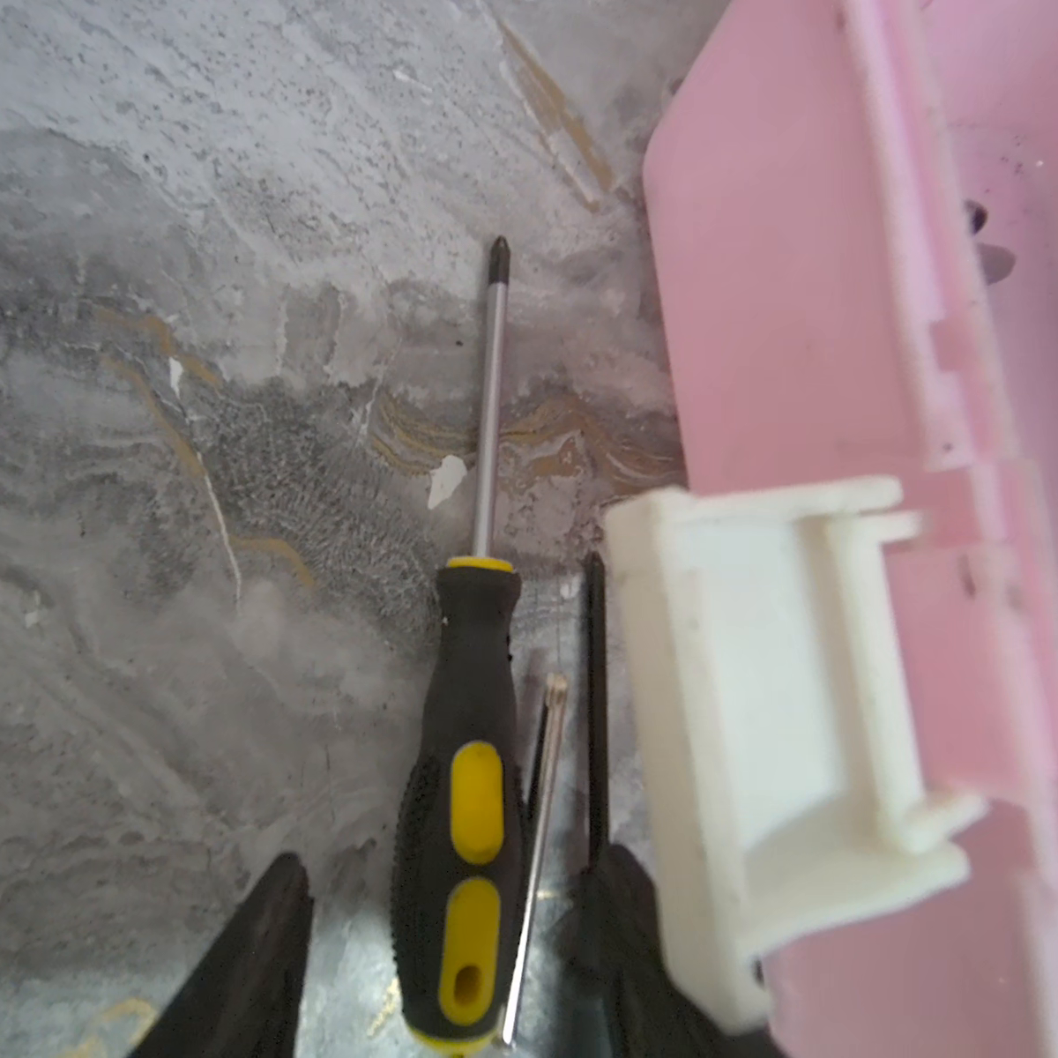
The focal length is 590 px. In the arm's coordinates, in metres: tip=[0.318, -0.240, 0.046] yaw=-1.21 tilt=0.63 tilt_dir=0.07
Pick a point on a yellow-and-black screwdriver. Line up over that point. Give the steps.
Yellow-and-black screwdriver: at (468, 825)
Going straight down, the gripper lands at: (429, 858)
Gap right in the image ≈ 0.007 m
Gap up in the image ≈ 0.005 m
Image right, in the arm's axes = (cos(yaw), sin(yaw)) = (cos(-1.21), sin(-1.21)) = (0.353, -0.936)
Image up, in the arm's axes = (-sin(yaw), cos(yaw)) = (0.936, 0.353)
Move = gap right × image right + gap up × image up = 0.007 × (0.353, -0.936) + 0.005 × (0.936, 0.353) = (0.007, -0.005) m
New position = tip + move = (0.318, -0.240) + (0.007, -0.005) = (0.325, -0.245) m
Distance to move = √(0.007² + (-0.005)²) = 0.009 m
Lined up to begin with (within 0.02 m)? 0.009 < 0.02, so yes
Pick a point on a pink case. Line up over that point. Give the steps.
Pink case: at (812, 320)
Going straight down, the gripper lands at: (429, 858)
Gap right in the image ≈ 0.059 m
Gap up in the image ≈ 0.086 m
Image right, in the arm's axes = (cos(yaw), sin(yaw)) = (cos(-1.21), sin(-1.21)) = (0.353, -0.936)
Image up, in the arm's axes = (-sin(yaw), cos(yaw)) = (0.936, 0.353)
Move = gap right × image right + gap up × image up = 0.059 × (0.353, -0.936) + 0.086 × (0.936, 0.353) = (0.101, -0.025) m
New position = tip + move = (0.318, -0.240) + (0.101, -0.025) = (0.419, -0.265) m
Distance to move = √(0.101² + (-0.025)²) = 0.104 m
Lined up to begin with (within 0.02 m)? 0.104 ≥ 0.02, so no
